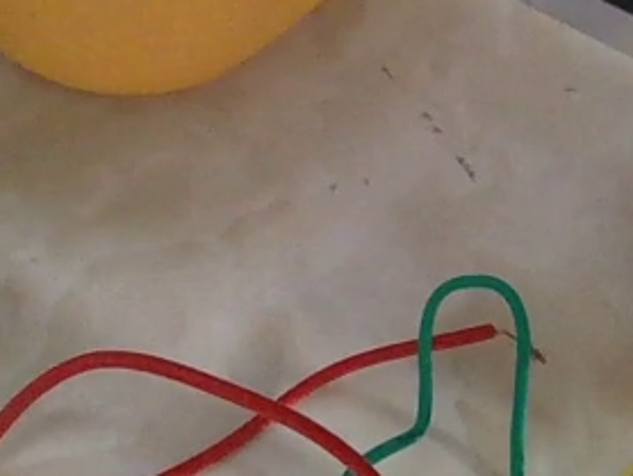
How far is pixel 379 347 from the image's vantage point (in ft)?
0.627

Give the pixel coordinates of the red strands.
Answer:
(128,363)

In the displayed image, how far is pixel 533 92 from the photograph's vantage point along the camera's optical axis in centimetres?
23.0

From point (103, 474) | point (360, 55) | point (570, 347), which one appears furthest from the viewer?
point (360, 55)

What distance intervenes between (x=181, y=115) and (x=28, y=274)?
0.169 ft

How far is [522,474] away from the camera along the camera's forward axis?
181 millimetres

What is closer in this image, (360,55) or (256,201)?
(256,201)

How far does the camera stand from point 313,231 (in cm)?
20.6

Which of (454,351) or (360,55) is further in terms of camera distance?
(360,55)

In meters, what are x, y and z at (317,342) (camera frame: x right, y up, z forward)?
(0.001, -0.023, 0.193)

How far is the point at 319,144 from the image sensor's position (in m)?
0.217

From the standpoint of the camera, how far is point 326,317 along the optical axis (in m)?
0.196

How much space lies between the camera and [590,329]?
20.1cm

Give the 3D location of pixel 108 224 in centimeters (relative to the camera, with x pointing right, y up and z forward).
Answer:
(-4.5, 0.3, 20.1)

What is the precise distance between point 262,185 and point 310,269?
0.077ft

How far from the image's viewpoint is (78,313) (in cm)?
19.1

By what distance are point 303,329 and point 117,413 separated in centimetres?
4.2

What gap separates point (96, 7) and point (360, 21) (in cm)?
8.2
